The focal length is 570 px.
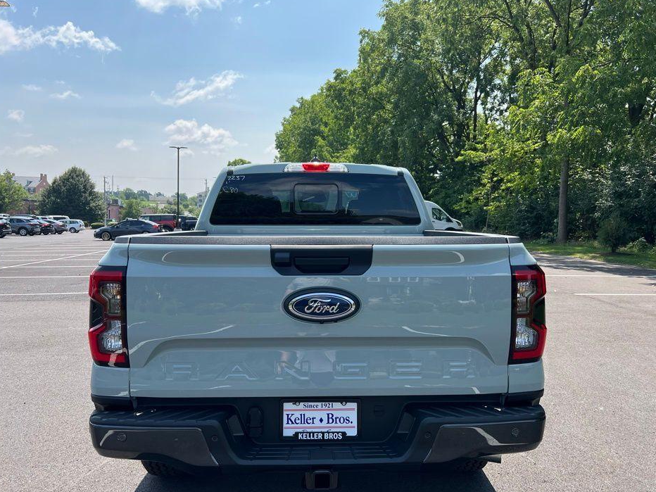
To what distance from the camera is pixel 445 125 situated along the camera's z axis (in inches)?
1489

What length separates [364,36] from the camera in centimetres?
3831

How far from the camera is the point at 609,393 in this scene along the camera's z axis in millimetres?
5508

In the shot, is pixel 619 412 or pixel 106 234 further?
pixel 106 234

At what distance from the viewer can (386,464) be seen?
2613 millimetres

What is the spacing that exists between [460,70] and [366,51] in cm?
639

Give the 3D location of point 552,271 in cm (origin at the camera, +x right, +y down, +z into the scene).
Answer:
(670, 75, 1696)

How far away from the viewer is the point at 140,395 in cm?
264

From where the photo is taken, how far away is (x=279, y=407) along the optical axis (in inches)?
106

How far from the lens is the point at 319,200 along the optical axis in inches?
188

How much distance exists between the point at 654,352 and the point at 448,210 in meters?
32.9

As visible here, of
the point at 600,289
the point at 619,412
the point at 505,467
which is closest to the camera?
the point at 505,467

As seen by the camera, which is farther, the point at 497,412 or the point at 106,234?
the point at 106,234

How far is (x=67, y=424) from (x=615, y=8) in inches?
854

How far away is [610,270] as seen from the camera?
1742cm

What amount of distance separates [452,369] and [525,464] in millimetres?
1742

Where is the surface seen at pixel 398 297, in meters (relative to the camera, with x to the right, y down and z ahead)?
(0.33, 0.24, 2.63)

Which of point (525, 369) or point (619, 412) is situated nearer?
point (525, 369)

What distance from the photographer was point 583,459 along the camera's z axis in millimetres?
3983

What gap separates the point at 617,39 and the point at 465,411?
69.6 feet

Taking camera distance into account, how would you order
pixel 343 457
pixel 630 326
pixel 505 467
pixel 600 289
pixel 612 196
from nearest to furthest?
pixel 343 457
pixel 505 467
pixel 630 326
pixel 600 289
pixel 612 196

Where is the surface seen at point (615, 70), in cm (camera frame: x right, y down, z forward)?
(948, -578, 1882)

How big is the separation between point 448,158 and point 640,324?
3006 cm
